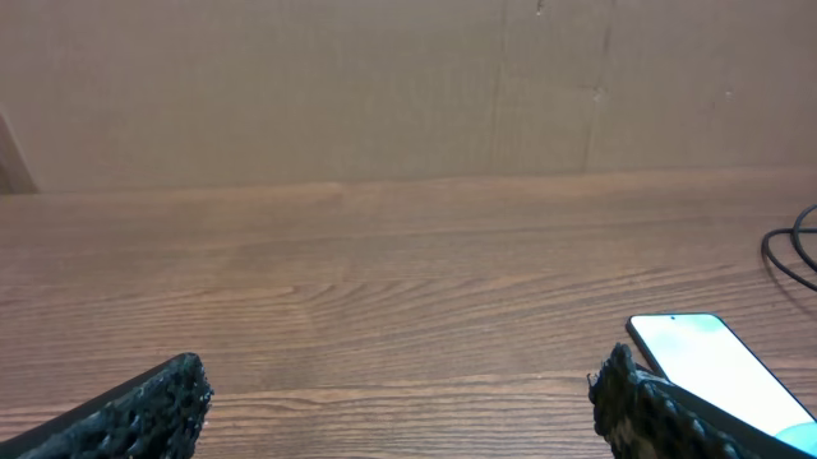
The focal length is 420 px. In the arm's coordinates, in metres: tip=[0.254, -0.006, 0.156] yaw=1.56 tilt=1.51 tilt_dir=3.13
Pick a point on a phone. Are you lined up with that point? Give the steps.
Phone: at (696, 352)
Spot straight below the gripper: below the picture
Error right in the picture ≈ 0.217 m
Error up in the picture ≈ 0.157 m
Picture right, in the arm's axes = (cos(yaw), sin(yaw)) = (cos(1.56), sin(1.56)) = (0.011, 1.000)
Picture up, in the arm's axes = (-sin(yaw), cos(yaw)) = (-1.000, 0.011)
Move = error right * picture right + error up * picture up = 0.217 * (0.011, 1.000) + 0.157 * (-1.000, 0.011) = (-0.155, 0.219) m
Goal = tip + move = (0.254, -0.006) + (-0.155, 0.219) = (0.099, 0.213) m
Distance to move = sqrt((-0.155)^2 + 0.219^2) = 0.268 m
Lined up (within 0.02 m)? 0.268 >= 0.02, so no
